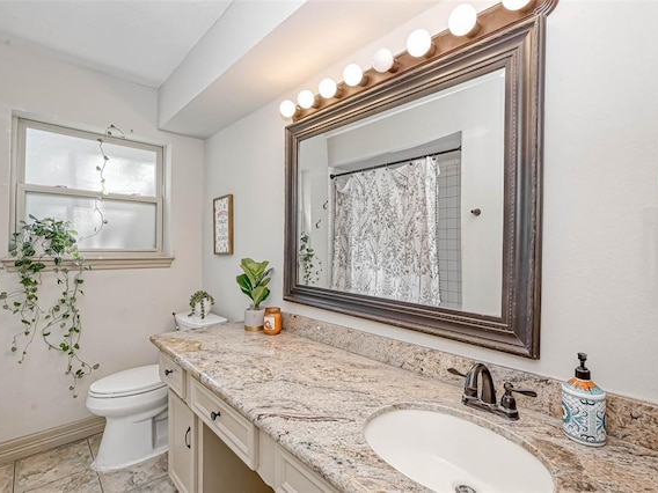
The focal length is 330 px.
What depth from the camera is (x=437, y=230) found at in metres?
1.20

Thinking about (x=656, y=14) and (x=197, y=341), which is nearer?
(x=656, y=14)

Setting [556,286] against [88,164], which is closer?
[556,286]

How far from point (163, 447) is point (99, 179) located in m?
1.81

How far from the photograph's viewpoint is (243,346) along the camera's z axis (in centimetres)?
151

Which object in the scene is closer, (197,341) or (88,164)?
(197,341)

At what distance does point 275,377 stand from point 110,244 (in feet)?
6.06

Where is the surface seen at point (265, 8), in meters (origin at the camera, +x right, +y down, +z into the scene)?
(-0.26, -0.97, 1.36)

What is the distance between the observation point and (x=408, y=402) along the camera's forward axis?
966mm

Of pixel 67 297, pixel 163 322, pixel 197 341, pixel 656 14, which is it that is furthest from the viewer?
pixel 163 322

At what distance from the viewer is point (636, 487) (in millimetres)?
635

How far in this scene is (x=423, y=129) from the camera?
1244 mm

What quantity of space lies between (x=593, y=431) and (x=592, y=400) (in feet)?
0.21

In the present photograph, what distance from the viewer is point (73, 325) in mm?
2086

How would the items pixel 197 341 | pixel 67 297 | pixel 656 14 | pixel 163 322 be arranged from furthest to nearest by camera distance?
pixel 163 322, pixel 67 297, pixel 197 341, pixel 656 14

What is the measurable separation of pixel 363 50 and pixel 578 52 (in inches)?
31.8

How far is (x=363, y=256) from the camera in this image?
1.45m

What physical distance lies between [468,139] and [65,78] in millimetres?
2393

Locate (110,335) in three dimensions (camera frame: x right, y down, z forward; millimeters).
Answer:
(-1490, 604, 2229)

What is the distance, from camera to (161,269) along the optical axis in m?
2.45

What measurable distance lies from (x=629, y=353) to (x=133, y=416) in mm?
2235

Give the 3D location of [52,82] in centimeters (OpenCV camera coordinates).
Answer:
(-169, -100, 199)

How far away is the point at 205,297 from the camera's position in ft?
7.66
